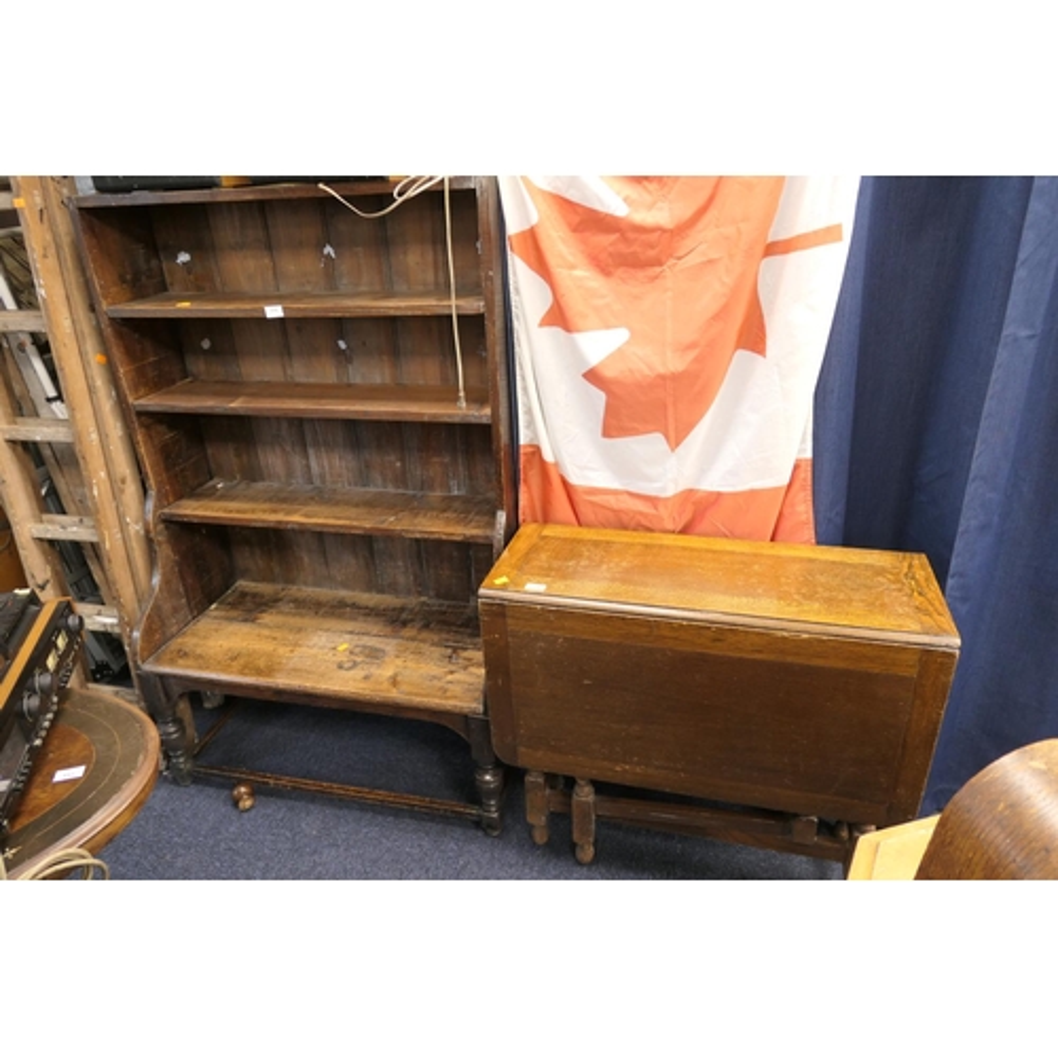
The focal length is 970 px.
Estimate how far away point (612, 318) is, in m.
1.976
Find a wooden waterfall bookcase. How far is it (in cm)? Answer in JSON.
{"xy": [316, 445], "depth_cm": 240.3}
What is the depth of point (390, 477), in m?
2.374
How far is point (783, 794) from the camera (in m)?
1.864
